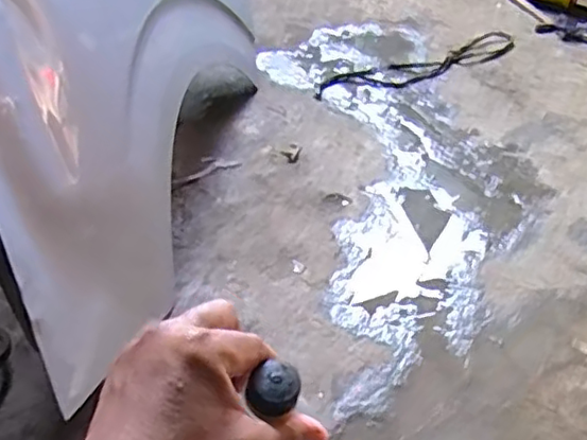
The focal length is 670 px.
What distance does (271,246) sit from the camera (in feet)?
3.913

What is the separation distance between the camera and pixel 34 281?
805 millimetres

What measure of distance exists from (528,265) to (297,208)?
42.9cm

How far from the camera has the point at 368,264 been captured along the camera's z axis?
115.1cm

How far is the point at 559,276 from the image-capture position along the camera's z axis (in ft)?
3.741

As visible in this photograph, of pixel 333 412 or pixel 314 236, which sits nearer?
pixel 333 412

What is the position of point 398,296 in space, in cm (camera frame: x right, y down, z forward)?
(17.2, 12.5, 109.4)

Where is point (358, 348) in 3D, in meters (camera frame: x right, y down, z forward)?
(0.098, 0.195, 1.014)

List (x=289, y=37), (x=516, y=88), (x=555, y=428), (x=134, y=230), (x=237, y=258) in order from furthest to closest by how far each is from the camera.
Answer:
(x=289, y=37), (x=516, y=88), (x=237, y=258), (x=134, y=230), (x=555, y=428)

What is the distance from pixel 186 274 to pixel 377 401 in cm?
39.4

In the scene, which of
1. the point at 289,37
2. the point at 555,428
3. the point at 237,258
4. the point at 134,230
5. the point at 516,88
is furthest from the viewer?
the point at 289,37

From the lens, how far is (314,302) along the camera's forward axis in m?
1.089

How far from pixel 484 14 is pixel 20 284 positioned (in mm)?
1680

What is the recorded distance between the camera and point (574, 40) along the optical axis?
6.191ft

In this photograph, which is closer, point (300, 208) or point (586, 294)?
point (586, 294)

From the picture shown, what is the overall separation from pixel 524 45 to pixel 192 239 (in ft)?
3.816

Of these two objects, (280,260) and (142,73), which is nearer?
(142,73)

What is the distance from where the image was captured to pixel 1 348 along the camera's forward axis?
3.197ft

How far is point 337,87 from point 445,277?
2.197 feet

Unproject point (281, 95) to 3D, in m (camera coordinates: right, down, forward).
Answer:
(-0.028, -0.295, 1.593)

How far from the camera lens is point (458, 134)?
149.0 centimetres

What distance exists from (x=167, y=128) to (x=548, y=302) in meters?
0.688

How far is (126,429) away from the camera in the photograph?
0.324m
